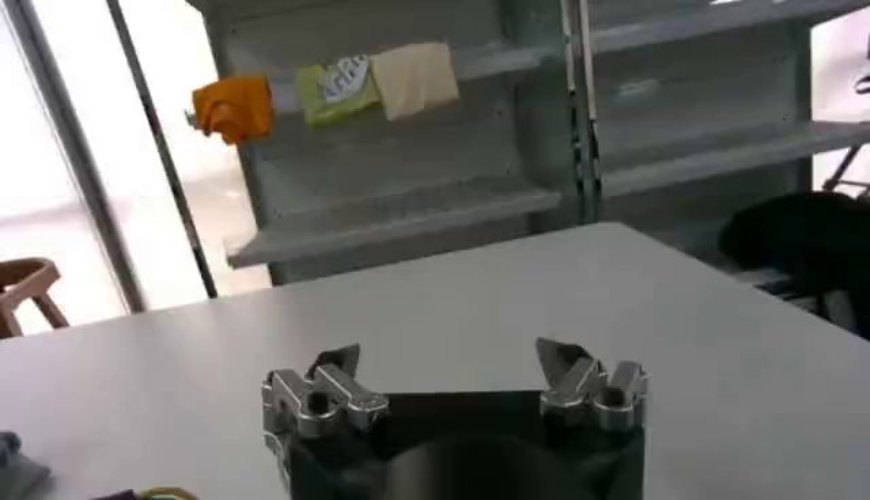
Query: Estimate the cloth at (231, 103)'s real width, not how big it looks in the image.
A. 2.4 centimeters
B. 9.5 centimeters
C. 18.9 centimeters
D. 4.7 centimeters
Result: C.
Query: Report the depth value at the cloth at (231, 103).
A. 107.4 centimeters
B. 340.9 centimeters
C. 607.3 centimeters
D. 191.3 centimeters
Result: A.
